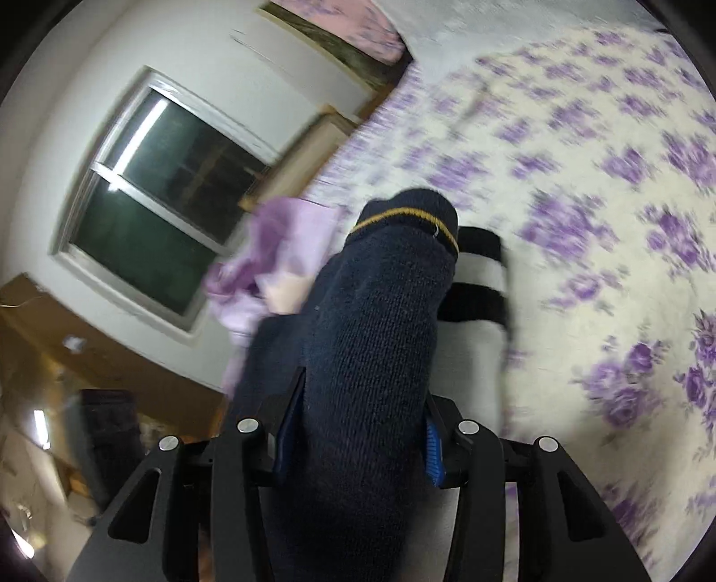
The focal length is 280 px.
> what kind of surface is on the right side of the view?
it's a cream fabric covered in a purple floral print.
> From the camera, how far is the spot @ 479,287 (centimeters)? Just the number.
14.1
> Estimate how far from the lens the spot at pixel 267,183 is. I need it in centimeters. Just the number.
118.3
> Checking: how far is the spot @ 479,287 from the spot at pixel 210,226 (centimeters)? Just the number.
150.5
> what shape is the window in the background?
rectangular
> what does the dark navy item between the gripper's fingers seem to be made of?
soft knitted fabric
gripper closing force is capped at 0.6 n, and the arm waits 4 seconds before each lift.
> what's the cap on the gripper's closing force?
the closing force is capped at 0.6 n.
